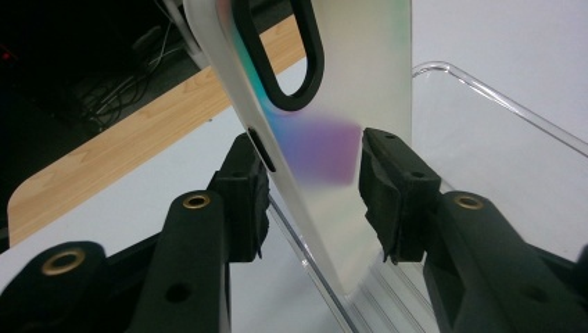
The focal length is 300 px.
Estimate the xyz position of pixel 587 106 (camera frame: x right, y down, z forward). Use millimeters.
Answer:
(184, -38, 187)

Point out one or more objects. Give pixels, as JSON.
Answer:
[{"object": "phone case", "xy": [333, 104]}]

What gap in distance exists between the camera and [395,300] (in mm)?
150

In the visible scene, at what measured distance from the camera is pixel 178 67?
1547mm

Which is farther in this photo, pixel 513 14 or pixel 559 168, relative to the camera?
pixel 513 14

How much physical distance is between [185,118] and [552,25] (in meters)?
0.317

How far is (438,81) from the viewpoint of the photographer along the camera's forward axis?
22.5 centimetres

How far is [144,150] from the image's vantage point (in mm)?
278

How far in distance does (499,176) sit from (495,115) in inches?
1.88

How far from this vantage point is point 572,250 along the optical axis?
5.77 inches

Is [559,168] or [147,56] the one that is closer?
[559,168]

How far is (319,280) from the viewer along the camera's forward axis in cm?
16.3

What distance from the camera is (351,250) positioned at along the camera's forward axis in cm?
13.6

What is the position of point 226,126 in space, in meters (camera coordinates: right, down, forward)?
(-0.055, -0.033, 0.246)

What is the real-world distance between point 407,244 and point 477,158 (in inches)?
5.38

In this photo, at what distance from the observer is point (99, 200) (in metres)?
0.231

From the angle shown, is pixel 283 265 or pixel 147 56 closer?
pixel 283 265

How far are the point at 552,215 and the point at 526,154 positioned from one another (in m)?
0.039
